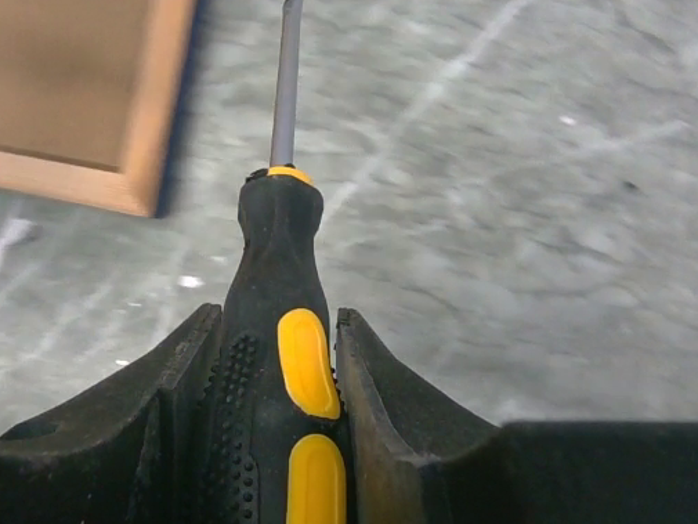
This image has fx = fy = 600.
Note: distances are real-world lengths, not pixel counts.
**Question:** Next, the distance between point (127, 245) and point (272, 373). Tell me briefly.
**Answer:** 0.170 m

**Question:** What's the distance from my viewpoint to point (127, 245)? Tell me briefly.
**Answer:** Around 0.252 m.

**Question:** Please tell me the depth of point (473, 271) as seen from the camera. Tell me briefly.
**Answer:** Estimated at 0.255 m.

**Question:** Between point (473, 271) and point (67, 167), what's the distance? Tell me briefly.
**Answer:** 0.172 m or so.

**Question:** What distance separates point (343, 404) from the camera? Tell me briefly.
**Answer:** Close to 0.109 m.

